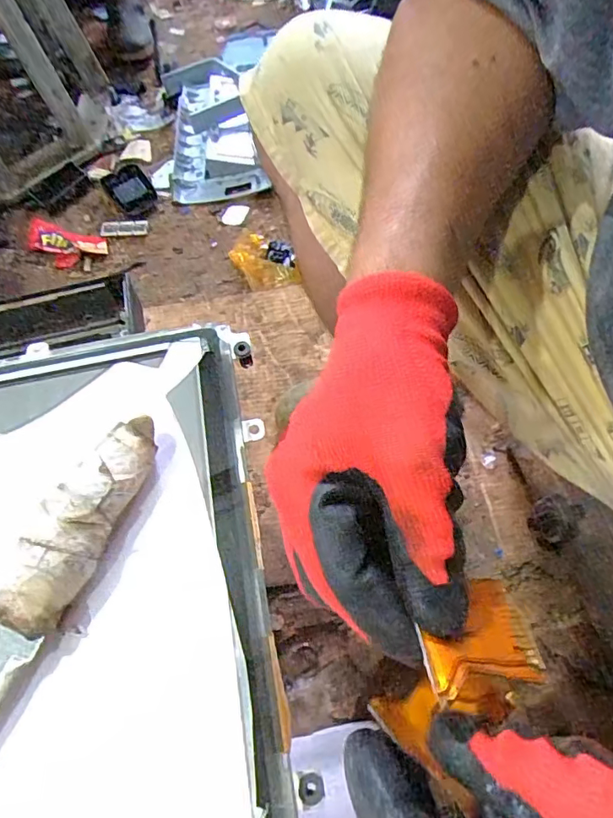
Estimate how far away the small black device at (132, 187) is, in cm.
96.9
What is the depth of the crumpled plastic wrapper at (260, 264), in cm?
86.4
